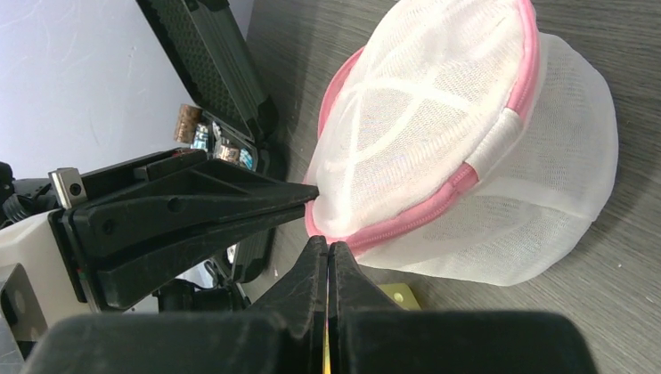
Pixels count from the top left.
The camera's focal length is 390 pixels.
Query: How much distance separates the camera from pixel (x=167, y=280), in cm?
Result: 20.0 cm
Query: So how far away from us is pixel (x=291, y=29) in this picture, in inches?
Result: 22.1 in
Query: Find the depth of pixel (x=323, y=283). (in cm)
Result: 9.7 cm
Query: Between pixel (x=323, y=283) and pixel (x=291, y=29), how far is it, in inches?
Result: 20.9 in
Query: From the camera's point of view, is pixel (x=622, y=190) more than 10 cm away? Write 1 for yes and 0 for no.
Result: 1
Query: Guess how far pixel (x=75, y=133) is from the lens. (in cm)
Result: 71.6 cm
